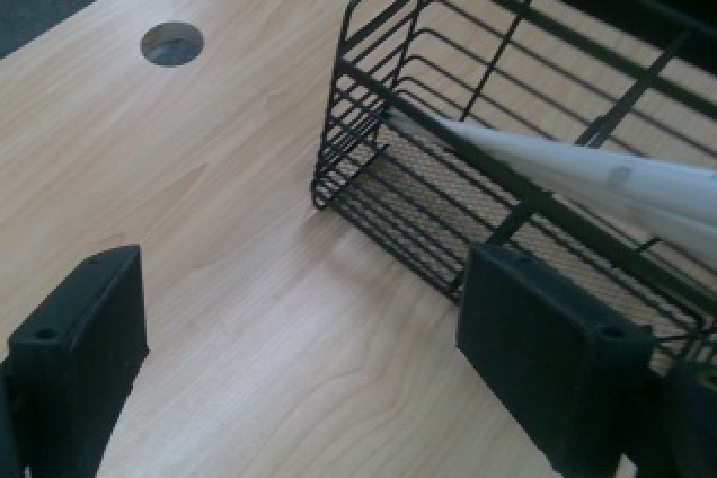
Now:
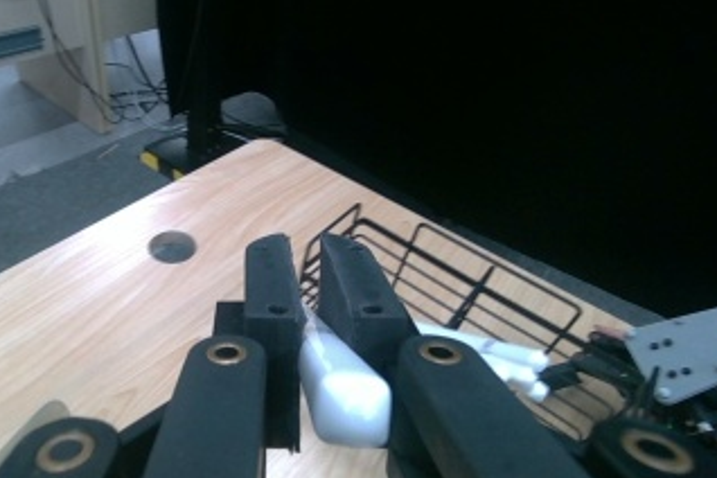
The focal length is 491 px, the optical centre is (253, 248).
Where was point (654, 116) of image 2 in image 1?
out of view
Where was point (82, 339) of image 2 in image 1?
[58, 171]
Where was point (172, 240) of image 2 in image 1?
[173, 34]
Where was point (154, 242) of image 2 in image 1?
[149, 39]
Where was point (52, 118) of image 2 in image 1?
out of view
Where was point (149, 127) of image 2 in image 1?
out of view
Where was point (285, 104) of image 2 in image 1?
out of view
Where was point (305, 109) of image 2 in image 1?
out of view
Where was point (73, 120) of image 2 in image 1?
out of view
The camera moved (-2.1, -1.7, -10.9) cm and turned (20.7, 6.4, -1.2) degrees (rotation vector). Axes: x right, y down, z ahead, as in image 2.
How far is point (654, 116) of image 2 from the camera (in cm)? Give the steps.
Match in image 1: out of view, so can't triangulate
Depth by eye ≈ 104.6 cm
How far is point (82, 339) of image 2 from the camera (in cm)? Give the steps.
Match in image 1: (58, 171)
Lens distortion: small
With the camera's turn undone = (58, 171) rotated by (-20.7, -6.4, 1.2) degrees = (-11, 346)
Shift in x = -11 − 82 = -93 px
Pixels from centre = -11 − 253 = -264 px
Depth = (focal length × move right − pixels from centre × move ahead) / shift = (491 × (-2.1) − (-264) × (-10.9)) / (-93) = (-1031.1 − 2877.6) / (-93) = -3908.7 / (-93) = 42.0 cm
